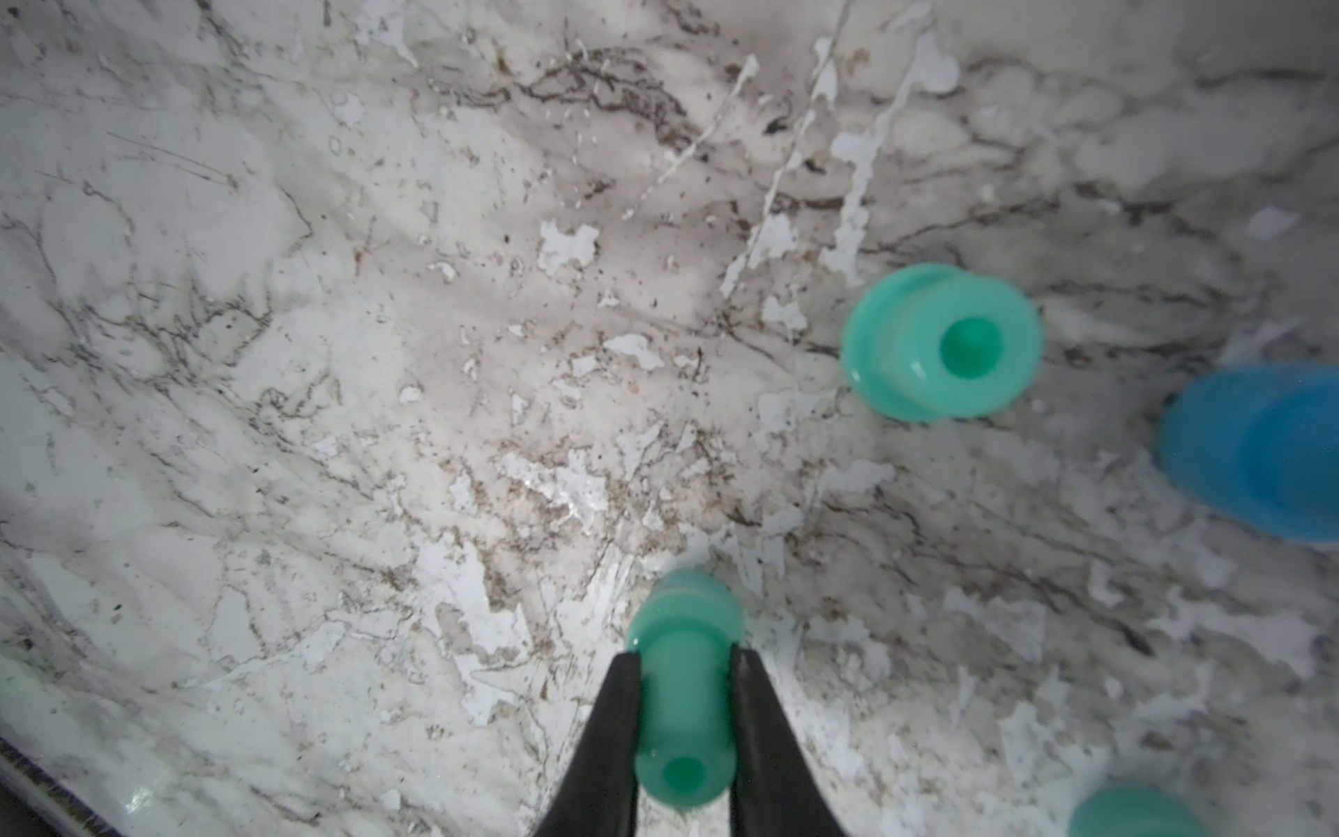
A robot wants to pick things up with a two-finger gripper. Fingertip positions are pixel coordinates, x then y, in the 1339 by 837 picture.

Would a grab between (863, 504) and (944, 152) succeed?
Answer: Yes

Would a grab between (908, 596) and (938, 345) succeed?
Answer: No

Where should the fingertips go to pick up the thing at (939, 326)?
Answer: [[880, 469], [924, 200]]

